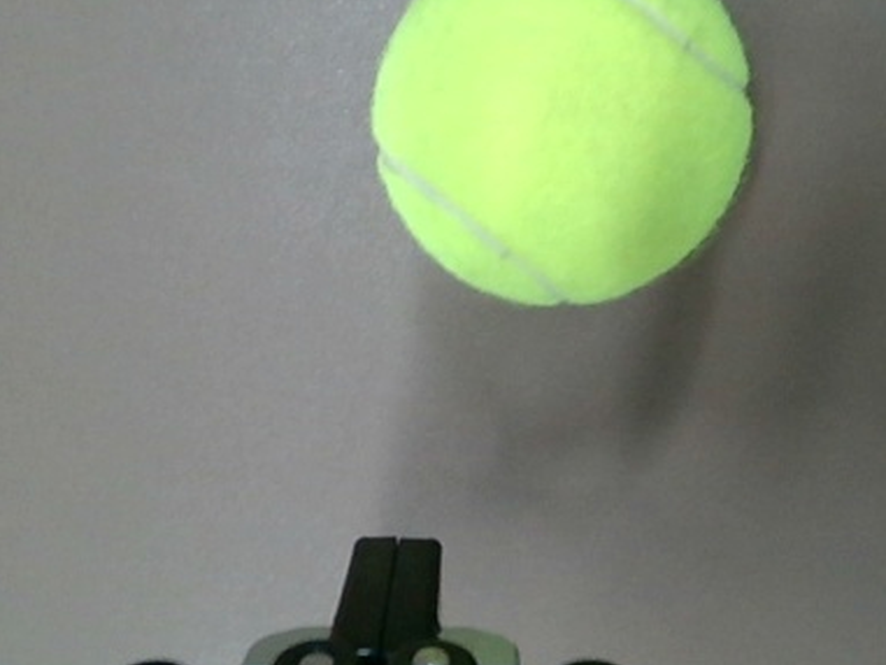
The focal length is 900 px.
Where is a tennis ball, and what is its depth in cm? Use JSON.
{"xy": [566, 122], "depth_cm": 12.8}
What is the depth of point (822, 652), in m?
0.20
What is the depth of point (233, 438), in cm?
20.7
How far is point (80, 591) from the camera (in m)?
0.22
